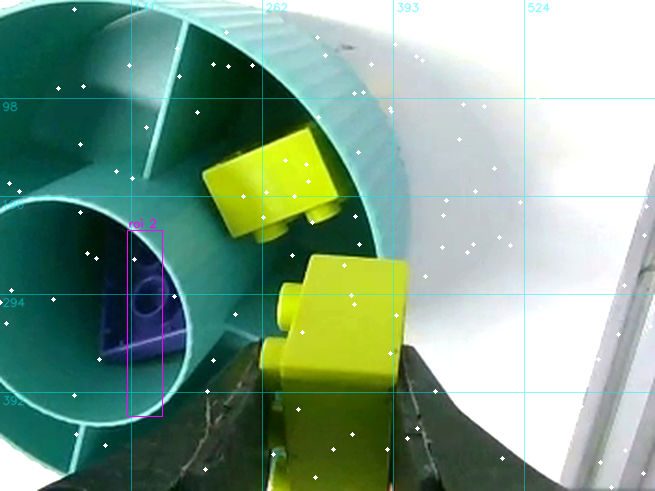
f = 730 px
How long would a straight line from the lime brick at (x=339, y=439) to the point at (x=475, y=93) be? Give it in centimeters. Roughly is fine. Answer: 16
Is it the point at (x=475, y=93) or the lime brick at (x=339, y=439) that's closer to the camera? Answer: lime brick at (x=339, y=439)
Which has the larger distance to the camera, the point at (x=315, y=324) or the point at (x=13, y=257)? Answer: point at (x=13, y=257)
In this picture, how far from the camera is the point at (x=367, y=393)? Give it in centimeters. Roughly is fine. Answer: 12
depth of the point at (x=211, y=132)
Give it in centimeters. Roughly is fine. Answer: 22
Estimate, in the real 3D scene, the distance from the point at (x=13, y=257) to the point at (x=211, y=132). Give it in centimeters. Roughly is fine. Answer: 7
